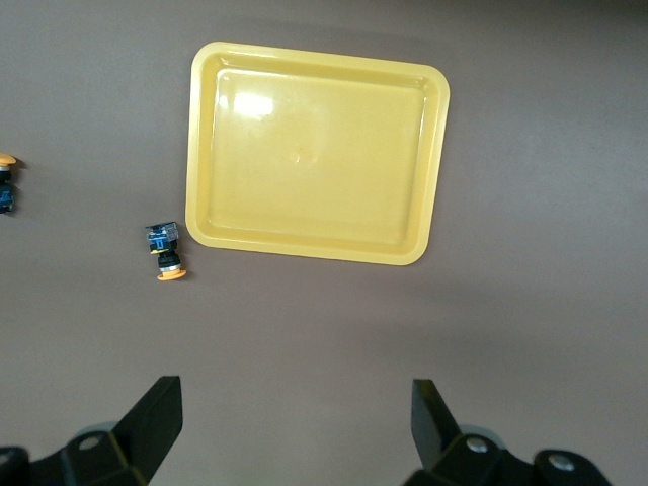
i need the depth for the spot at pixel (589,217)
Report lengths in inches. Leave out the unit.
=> 22.1
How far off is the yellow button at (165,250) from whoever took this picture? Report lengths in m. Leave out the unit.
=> 0.538
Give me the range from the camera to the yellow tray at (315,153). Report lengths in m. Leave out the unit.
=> 0.544
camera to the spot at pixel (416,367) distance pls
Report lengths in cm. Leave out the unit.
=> 60.2
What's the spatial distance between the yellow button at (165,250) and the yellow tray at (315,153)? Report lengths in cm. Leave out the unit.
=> 24.6
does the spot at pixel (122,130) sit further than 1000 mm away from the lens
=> no
